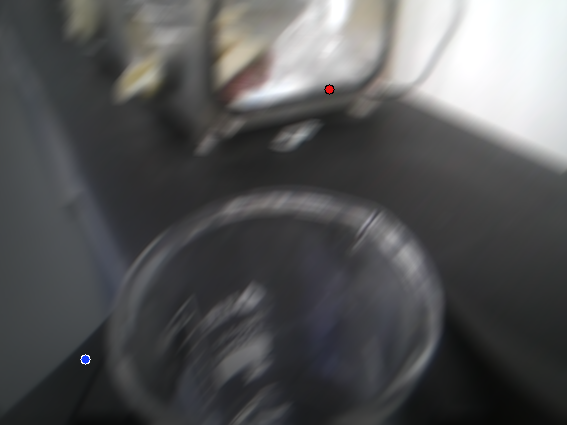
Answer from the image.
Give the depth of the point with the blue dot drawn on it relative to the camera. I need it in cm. 8.5 centimetres
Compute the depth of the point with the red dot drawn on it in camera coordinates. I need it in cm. 87.5 centimetres
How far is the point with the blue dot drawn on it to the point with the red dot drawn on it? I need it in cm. 83.8 centimetres
